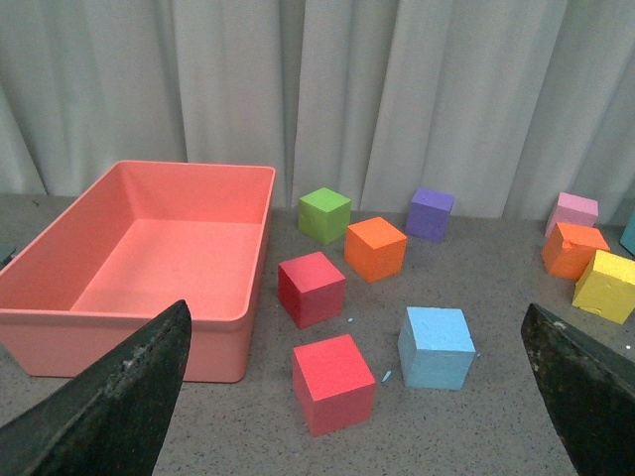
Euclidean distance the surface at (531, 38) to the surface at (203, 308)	597 millimetres
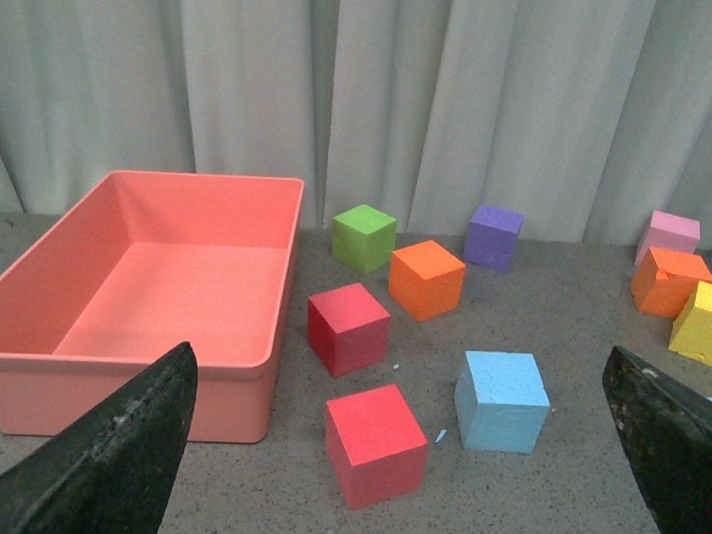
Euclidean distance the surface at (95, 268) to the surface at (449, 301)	419 millimetres
